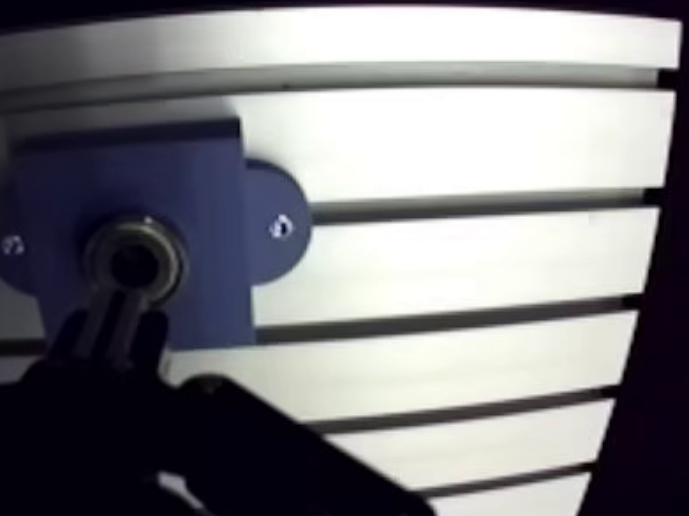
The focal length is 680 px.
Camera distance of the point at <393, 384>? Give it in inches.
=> Somewhere near 11.2 inches.
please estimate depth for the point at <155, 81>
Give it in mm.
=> That's 218 millimeters.
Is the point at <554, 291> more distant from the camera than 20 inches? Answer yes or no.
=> no
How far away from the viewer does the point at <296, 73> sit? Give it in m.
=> Maybe 0.226 meters.
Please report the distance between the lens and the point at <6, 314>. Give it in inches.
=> I'd estimate 9.5 inches.
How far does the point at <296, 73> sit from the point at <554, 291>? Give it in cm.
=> It's about 13.9 centimeters.
